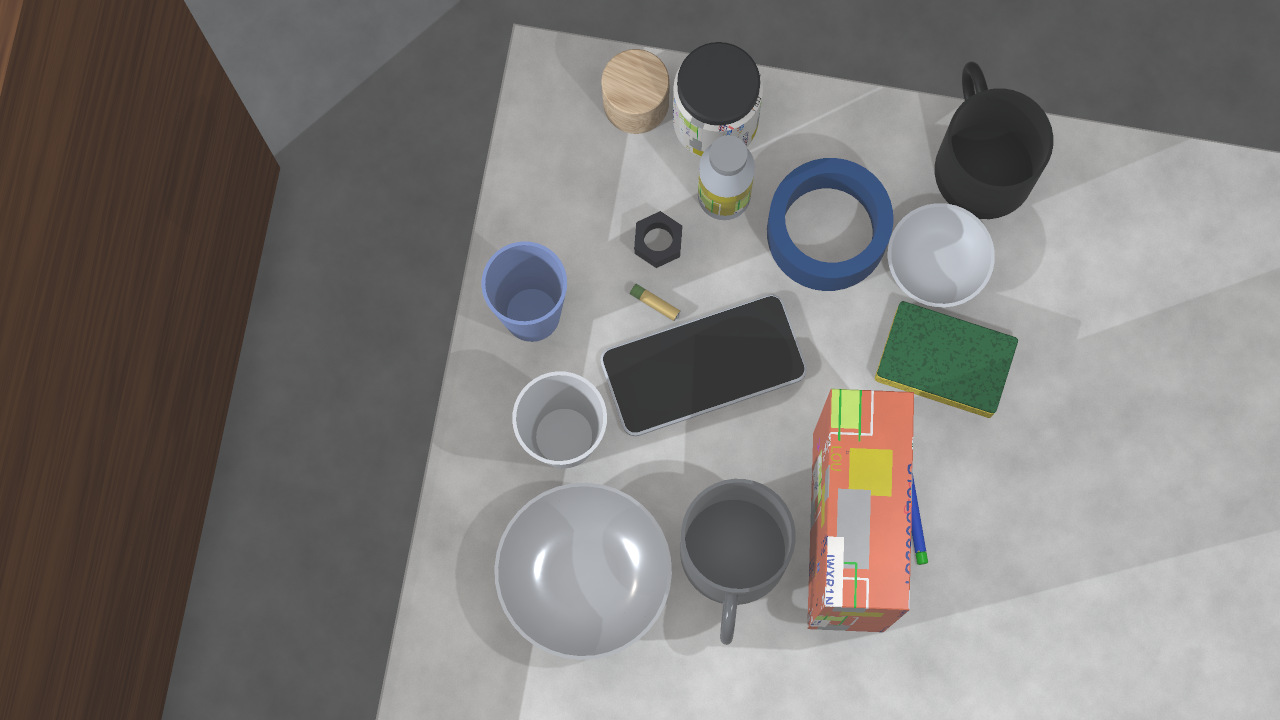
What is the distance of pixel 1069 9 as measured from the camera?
270.3cm

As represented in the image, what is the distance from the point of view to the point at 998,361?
1905 mm

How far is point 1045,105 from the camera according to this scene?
8.796ft

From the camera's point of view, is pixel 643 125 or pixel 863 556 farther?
pixel 643 125

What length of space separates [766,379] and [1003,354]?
195 mm

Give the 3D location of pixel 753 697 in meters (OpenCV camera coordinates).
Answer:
(0.092, 0.273, 1.882)

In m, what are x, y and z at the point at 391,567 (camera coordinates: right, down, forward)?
(-0.275, 0.230, 2.583)

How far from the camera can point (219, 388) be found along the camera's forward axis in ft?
8.385

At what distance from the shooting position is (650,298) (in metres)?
1.936

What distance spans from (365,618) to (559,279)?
82.6 cm

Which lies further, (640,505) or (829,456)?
(640,505)

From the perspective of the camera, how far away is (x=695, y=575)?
1.813 m

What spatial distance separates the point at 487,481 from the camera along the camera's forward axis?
1.918 m

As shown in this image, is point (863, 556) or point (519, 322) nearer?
point (863, 556)

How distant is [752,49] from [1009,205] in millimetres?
825

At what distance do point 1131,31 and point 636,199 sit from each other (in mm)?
962

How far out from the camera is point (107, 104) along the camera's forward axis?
194.6cm

